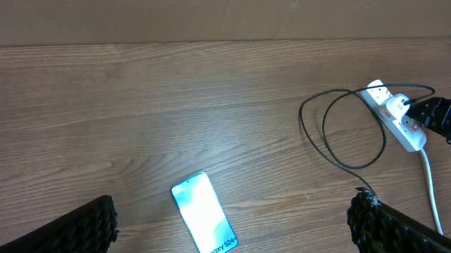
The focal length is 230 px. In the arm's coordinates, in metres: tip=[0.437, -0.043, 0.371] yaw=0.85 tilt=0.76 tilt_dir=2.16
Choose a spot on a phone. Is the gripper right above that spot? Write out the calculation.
Phone: at (196, 199)
Spot straight below the gripper: (179, 194)
Offset right in the picture ≈ 0.033 m
Offset up in the picture ≈ -0.011 m
Picture right, in the arm's axes = (cos(yaw), sin(yaw)) = (cos(0.85), sin(0.85)) = (0.660, 0.751)
Picture up, in the arm's axes = (-sin(yaw), cos(yaw)) = (-0.751, 0.660)
Move = offset right × picture right + offset up × picture up = 0.033 × (0.660, 0.751) + (-0.011) × (-0.751, 0.660) = (0.030, 0.018) m
Goal = tip + move = (0.437, -0.043) + (0.030, 0.018) = (0.467, -0.025) m
Length of the move = √(0.030² + 0.018²) = 0.035 m
Lined up (within 0.02 m)? 0.035 ≥ 0.02, so no
